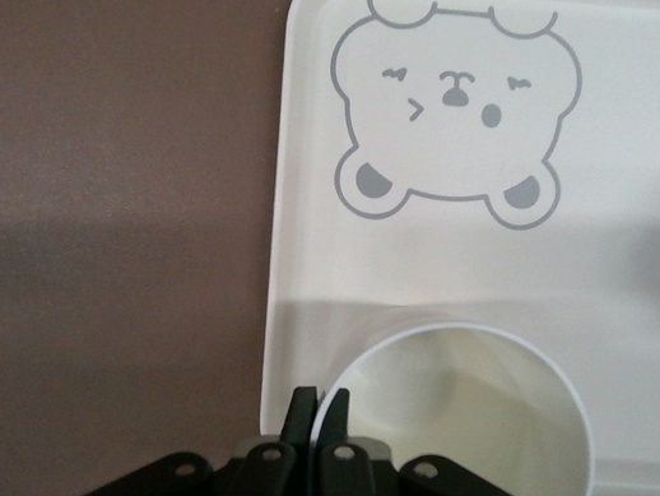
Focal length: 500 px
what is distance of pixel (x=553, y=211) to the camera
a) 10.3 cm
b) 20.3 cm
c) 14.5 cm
b
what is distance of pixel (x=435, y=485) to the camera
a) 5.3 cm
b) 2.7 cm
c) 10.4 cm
c
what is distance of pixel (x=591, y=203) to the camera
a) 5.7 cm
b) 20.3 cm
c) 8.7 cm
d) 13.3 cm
b
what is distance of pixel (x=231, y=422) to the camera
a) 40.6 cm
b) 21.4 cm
b
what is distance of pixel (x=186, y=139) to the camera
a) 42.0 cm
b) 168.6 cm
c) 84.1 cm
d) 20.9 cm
d
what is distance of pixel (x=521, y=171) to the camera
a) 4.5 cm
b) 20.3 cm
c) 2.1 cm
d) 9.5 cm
b
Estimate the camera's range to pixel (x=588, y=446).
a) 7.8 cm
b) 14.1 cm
b
